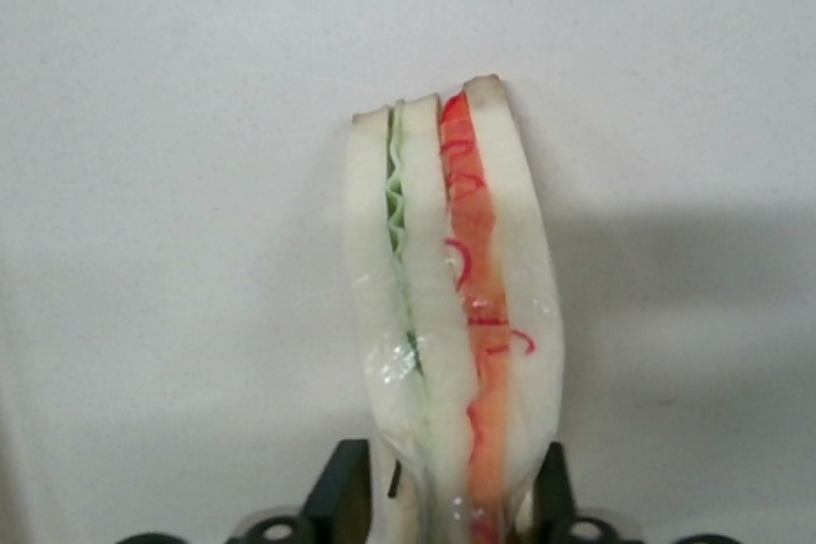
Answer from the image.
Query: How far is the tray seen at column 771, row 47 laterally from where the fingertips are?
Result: right: 9.2 centimetres
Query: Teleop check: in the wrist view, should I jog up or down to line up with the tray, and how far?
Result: up: 10.7 centimetres
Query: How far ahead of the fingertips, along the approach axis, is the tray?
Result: 5.4 centimetres
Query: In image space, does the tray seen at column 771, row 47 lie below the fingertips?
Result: no
